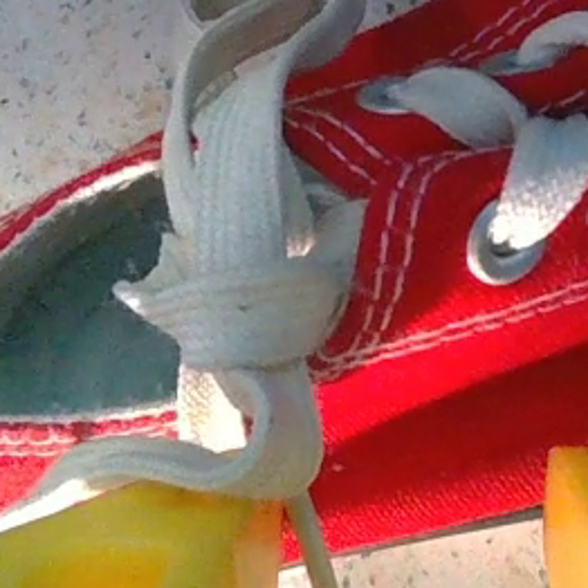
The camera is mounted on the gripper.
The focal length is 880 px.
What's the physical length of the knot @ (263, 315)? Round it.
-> 2 cm
